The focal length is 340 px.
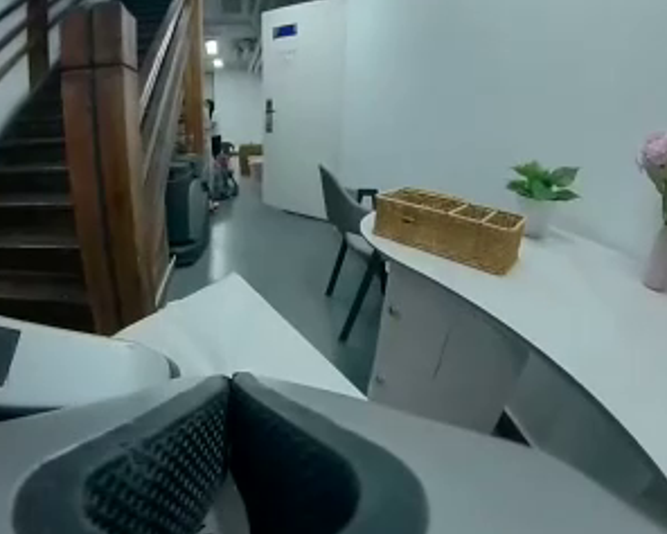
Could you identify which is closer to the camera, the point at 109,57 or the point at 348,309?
the point at 109,57

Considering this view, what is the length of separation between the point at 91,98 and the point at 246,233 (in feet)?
8.081

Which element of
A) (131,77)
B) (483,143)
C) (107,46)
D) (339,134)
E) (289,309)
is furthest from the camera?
(339,134)

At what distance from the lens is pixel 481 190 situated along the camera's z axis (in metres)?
1.404

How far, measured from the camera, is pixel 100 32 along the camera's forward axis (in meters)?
0.554

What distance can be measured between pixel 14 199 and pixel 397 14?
2.559 metres

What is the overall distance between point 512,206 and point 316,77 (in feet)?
7.786

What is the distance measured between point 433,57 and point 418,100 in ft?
0.836

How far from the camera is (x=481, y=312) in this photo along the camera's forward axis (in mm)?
617

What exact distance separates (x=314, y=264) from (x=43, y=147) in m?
2.123

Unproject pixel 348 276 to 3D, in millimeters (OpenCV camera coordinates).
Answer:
(105, 65, 2497)

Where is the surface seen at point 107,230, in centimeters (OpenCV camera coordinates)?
(-59.8, -8.2, 77.0)

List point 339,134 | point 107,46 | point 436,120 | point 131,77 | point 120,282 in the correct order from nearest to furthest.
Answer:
1. point 107,46
2. point 131,77
3. point 120,282
4. point 436,120
5. point 339,134

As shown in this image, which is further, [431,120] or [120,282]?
[431,120]

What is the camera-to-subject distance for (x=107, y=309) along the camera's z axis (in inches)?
34.17

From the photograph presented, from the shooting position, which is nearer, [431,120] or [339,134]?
[431,120]

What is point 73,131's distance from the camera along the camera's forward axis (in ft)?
2.068

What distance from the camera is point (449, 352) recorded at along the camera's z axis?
83.2 cm

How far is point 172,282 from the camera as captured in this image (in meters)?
2.081

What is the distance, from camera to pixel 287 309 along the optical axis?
202.1 centimetres

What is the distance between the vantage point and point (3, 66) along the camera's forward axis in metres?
1.501

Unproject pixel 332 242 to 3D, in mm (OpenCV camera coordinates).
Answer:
(-6, -217, 3075)

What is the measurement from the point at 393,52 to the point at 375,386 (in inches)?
73.61
